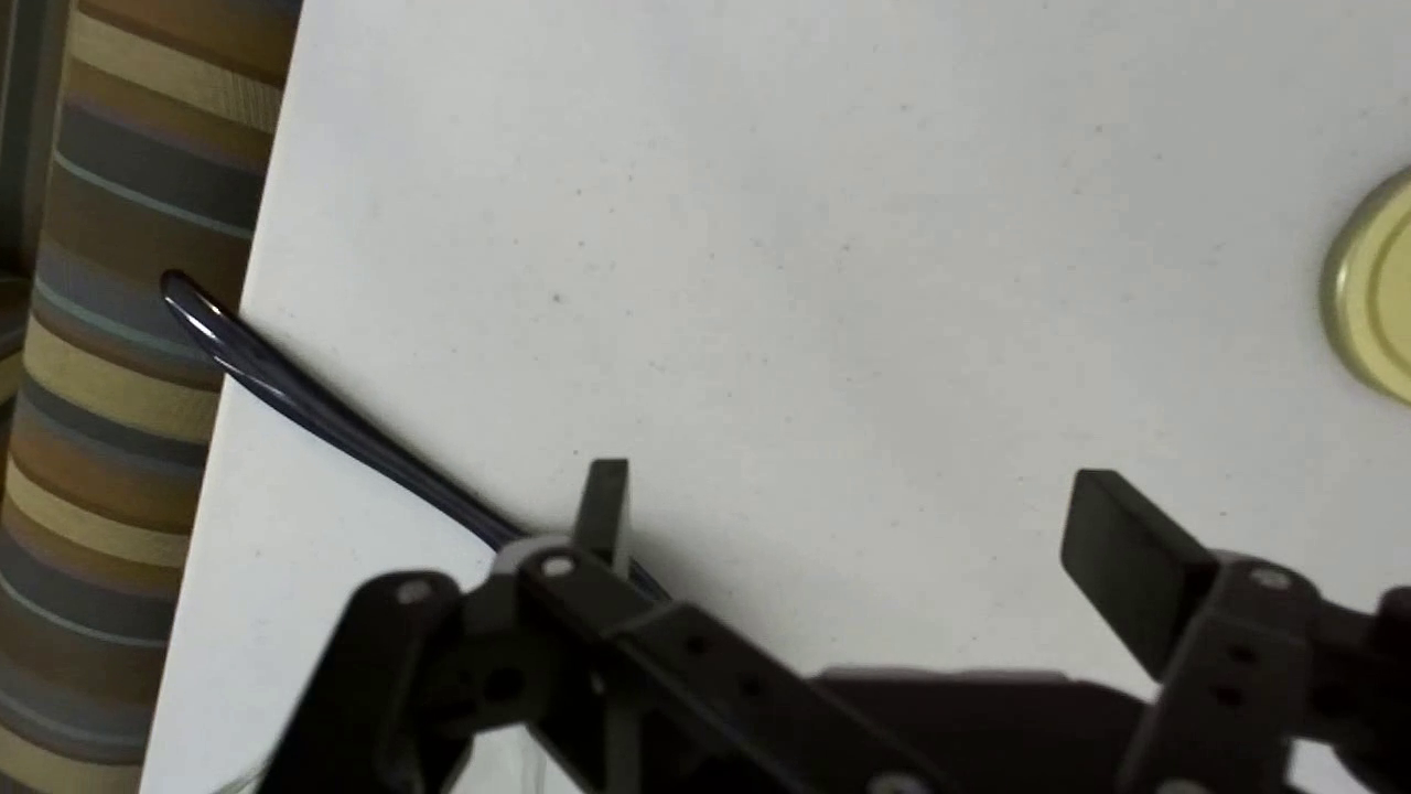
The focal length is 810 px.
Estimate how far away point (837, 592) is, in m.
0.25
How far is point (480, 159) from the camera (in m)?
0.25
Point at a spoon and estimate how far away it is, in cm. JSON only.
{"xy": [368, 441], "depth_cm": 26.7}
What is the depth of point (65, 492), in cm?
36.8
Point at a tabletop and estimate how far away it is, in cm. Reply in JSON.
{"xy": [826, 276], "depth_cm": 23.4}
